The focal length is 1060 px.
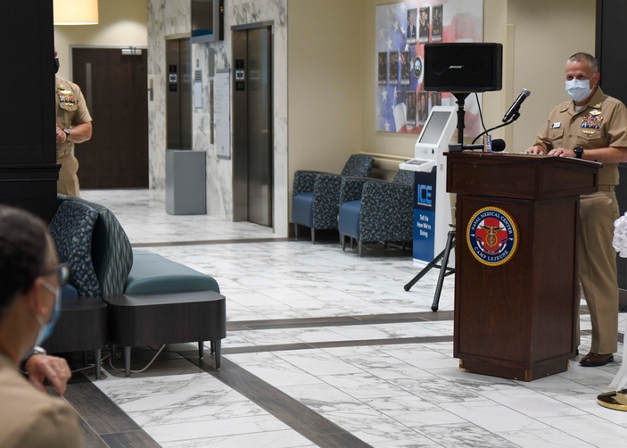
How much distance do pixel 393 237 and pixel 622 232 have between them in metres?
5.15

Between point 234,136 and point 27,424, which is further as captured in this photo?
point 234,136

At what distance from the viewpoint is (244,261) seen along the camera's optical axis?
397 inches

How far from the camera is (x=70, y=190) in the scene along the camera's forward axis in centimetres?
836

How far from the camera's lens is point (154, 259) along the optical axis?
265 inches

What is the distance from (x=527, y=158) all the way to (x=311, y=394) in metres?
1.63

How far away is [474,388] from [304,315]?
2189 millimetres

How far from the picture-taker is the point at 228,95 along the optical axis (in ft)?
43.9

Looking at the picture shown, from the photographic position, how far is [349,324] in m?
7.16

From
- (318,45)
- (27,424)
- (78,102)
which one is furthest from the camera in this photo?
(318,45)

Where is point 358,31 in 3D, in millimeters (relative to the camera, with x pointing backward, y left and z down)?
(-12089, -521, -2201)

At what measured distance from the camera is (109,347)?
637cm

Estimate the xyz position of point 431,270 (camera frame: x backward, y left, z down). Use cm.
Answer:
(-941, -105, 42)

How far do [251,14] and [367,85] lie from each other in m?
1.81

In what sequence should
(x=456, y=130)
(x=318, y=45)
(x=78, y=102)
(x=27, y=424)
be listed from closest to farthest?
(x=27, y=424)
(x=78, y=102)
(x=456, y=130)
(x=318, y=45)

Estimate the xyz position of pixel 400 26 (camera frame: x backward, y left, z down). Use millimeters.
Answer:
(-11010, -901, -2059)

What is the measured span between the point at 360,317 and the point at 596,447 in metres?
3.02

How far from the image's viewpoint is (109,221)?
5.82 m

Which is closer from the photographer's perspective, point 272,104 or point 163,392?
point 163,392

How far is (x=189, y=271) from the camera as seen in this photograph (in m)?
6.14

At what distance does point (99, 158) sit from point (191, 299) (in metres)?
13.1

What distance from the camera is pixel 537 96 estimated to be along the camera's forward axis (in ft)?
31.3

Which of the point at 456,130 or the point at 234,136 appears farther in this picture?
the point at 234,136
